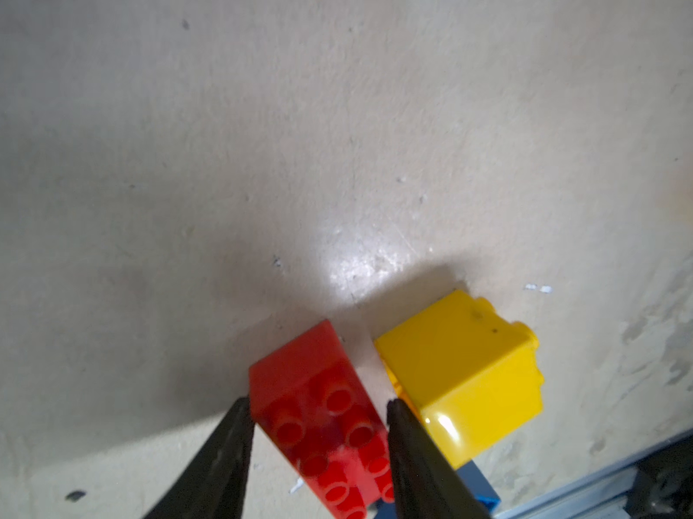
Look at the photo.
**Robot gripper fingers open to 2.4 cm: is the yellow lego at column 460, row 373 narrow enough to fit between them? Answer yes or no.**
No.

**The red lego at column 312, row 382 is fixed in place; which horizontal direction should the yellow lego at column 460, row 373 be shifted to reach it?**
left

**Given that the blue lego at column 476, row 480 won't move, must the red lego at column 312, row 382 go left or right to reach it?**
right

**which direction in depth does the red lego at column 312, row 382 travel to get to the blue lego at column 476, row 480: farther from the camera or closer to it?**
farther

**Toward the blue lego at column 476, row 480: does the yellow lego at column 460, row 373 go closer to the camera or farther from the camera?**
farther

